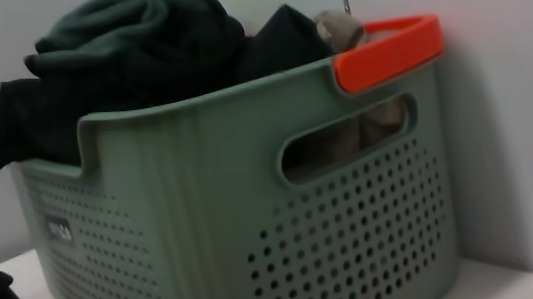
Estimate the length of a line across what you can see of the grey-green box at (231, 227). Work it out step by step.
Physical span: about 33.7 cm
Edges: (50, 287), (445, 157)
Span in the image = sqrt((445 - 50)^2 + (287 - 157)^2) = 416 px
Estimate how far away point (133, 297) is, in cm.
38.6
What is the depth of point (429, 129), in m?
0.461
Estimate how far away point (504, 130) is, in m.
0.462
